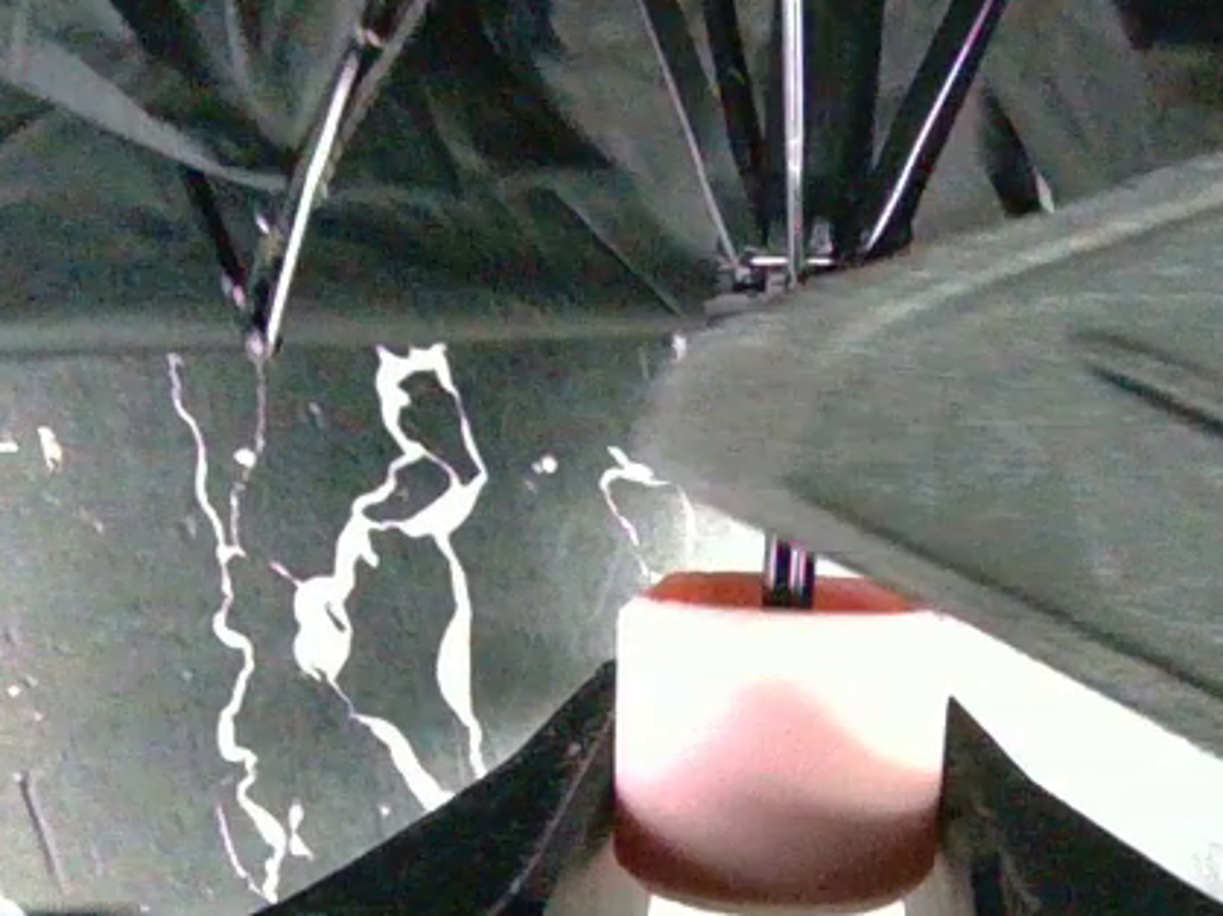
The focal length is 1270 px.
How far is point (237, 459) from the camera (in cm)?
25.8
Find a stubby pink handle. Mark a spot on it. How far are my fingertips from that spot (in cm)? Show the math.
Where the fingertips would meet: at (774, 702), depth ≈ 14.9 cm
Stubby pink handle: at (777, 751), depth ≈ 10.8 cm
Ahead = object depth − fingertip depth = 10.8 − 14.9 = -4.1 cm
Right of the fingertips ≈ 0.1 cm
Down from the fingertips ≈ -0.1 cm
Distance = √(ahead² + right² + down²) = √((-4.1)² + 0.1² + (-0.1)²) = 4.1 cm
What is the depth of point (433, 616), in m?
0.267
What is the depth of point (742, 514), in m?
0.099
